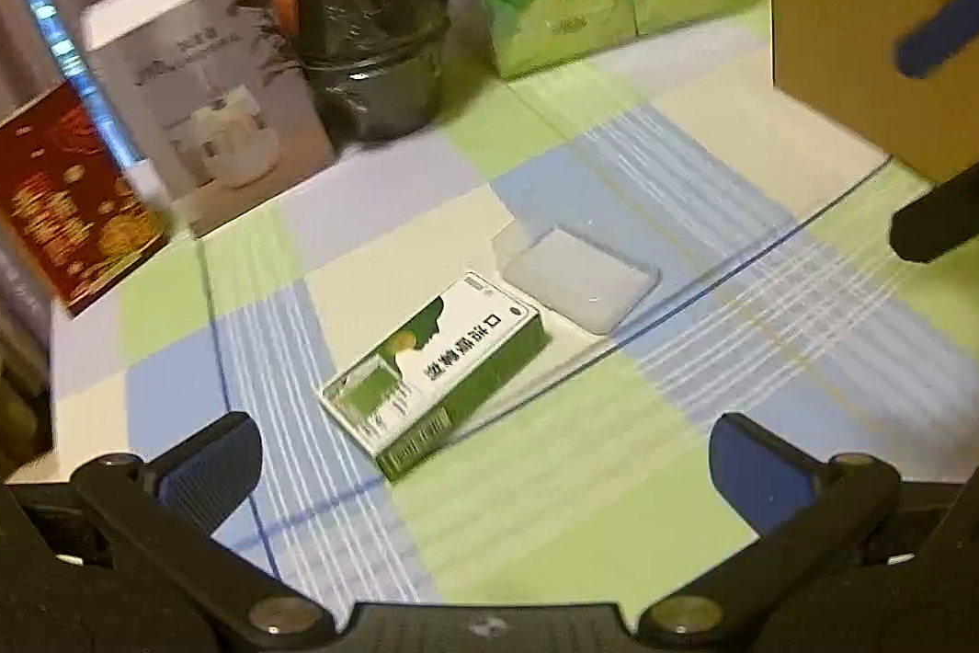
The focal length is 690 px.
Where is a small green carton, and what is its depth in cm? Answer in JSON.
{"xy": [457, 349], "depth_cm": 34.6}
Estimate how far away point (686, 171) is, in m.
0.453
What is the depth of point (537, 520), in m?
0.304
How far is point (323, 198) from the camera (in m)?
0.513
